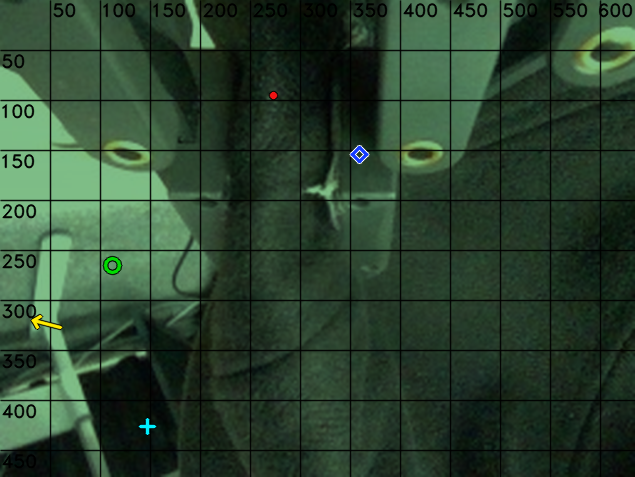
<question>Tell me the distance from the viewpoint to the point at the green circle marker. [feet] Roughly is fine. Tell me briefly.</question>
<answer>Somewhere near 6 feet.</answer>
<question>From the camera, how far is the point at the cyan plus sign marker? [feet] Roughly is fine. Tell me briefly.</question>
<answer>About 6 feet.</answer>
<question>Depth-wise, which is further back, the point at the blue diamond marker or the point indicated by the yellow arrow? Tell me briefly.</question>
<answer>The point indicated by the yellow arrow, it's more distant.</answer>
